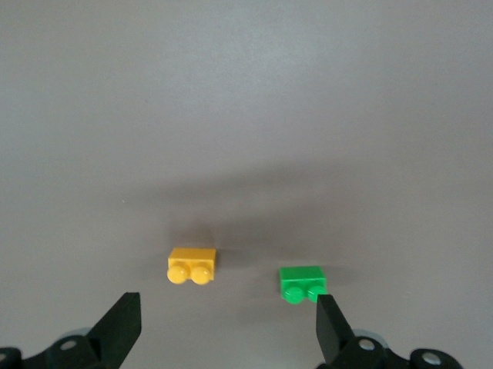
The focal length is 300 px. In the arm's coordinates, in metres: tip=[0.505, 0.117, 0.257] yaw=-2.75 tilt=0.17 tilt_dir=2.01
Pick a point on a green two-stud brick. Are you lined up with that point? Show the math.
Green two-stud brick: pixel (302, 282)
Where the gripper would land: (239, 183)
Offset right in the picture ≈ 0.085 m
Offset up in the picture ≈ -0.136 m
Picture right, in the arm's axes = (cos(yaw), sin(yaw)) = (cos(-2.75), sin(-2.75)) = (-0.924, -0.382)
Picture up, in the arm's axes = (-sin(yaw), cos(yaw)) = (0.382, -0.924)
Move = offset right × picture right + offset up × picture up = 0.085 × (-0.924, -0.382) + (-0.136) × (0.382, -0.924) = (-0.130, 0.093) m
Target = tip + move = (0.505, 0.117) + (-0.130, 0.093) = (0.375, 0.210) m
Distance to move = √((-0.130)² + 0.093²) = 0.160 m
Lined up (within 0.02 m)? 0.160 ≥ 0.02, so no
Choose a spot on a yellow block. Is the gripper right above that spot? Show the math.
Yellow block: pixel (194, 264)
Where the gripper would land: (239, 183)
Offset right in the picture ≈ -0.064 m
Offset up in the picture ≈ -0.101 m
Picture right, in the arm's axes = (cos(yaw), sin(yaw)) = (cos(-2.75), sin(-2.75)) = (-0.924, -0.382)
Picture up, in the arm's axes = (-sin(yaw), cos(yaw)) = (0.382, -0.924)
Move = offset right × picture right + offset up × picture up = -0.064 × (-0.924, -0.382) + (-0.101) × (0.382, -0.924) = (0.021, 0.118) m
Target = tip + move = (0.505, 0.117) + (0.021, 0.118) = (0.526, 0.235) m
Distance to move = √(0.021² + 0.118²) = 0.120 m
Lined up (within 0.02 m)? 0.120 ≥ 0.02, so no
